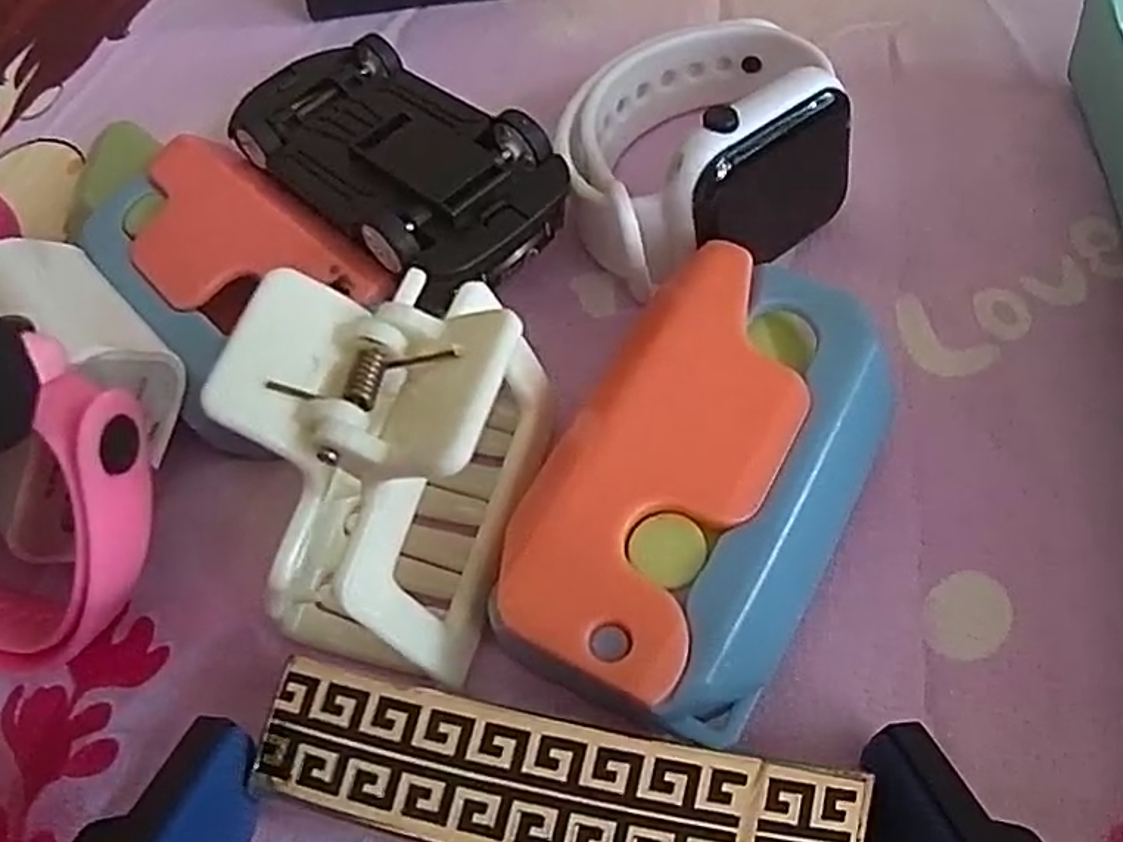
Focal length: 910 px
> In terms of distance to the camera, which is greater: the black toy car near column 447, row 189 or the gold patterned bar near column 439, row 769?
the black toy car
> 0.08 m wide hole, the orange-and-blue toy near column 668, row 549 pass or not
yes
